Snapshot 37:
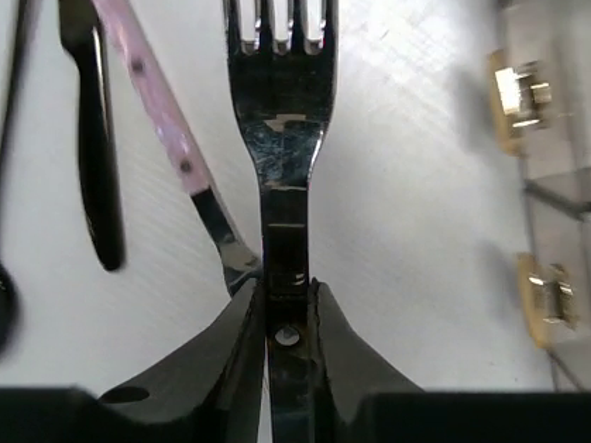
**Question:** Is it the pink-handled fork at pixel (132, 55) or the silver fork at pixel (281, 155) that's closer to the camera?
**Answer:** The silver fork

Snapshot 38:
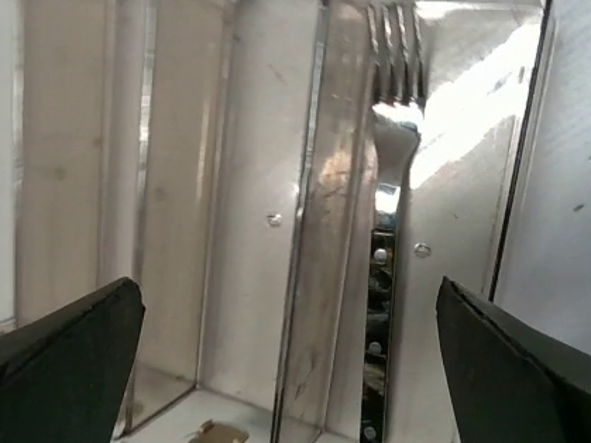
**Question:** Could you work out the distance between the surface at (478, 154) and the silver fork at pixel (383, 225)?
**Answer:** 5.4 cm

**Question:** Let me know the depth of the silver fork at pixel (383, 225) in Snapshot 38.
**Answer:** 25.9 cm

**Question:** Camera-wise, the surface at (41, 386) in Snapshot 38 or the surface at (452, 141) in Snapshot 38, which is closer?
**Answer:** The surface at (41, 386) in Snapshot 38

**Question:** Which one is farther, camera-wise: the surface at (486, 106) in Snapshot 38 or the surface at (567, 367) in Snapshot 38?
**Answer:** The surface at (486, 106) in Snapshot 38

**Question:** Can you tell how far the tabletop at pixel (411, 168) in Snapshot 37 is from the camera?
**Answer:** 23.8 cm

